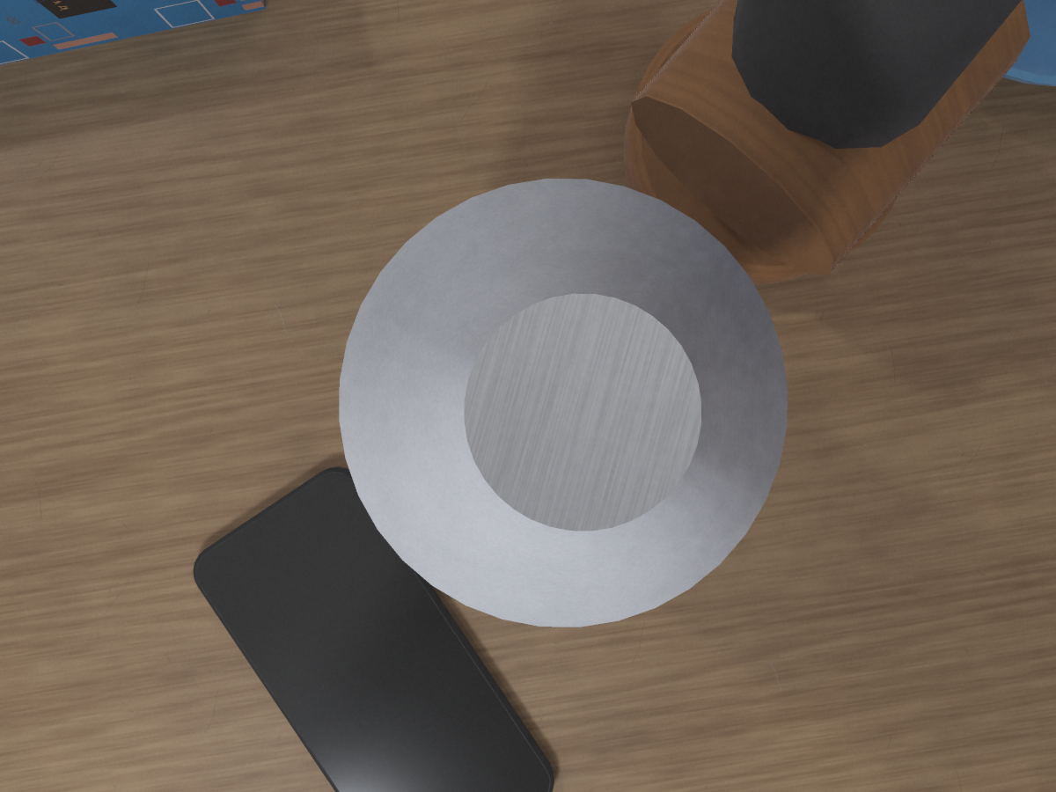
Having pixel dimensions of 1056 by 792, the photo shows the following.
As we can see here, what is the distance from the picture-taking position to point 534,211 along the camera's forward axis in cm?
20.4

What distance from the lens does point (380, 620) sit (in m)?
0.446

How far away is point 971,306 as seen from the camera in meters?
0.453

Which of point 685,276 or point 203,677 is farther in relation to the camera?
point 203,677

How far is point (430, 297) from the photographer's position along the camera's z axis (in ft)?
0.638

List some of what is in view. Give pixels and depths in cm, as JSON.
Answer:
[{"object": "bottle", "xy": [563, 402], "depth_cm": 14.2}]

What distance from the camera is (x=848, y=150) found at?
0.311 metres

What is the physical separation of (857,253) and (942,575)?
13.4cm

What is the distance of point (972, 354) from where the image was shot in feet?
1.486

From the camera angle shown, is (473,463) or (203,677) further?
(203,677)

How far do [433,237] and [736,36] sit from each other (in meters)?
0.133

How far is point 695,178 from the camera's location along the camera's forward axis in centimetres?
36.5

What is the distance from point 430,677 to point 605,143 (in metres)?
0.224

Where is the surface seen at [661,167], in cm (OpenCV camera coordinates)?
(4.9, -8.5, 41.7)

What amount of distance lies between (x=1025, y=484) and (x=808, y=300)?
0.376ft

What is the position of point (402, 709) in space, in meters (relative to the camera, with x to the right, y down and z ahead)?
(-0.050, 0.124, 0.446)

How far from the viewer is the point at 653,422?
142 mm

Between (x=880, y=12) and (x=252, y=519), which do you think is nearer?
(x=880, y=12)
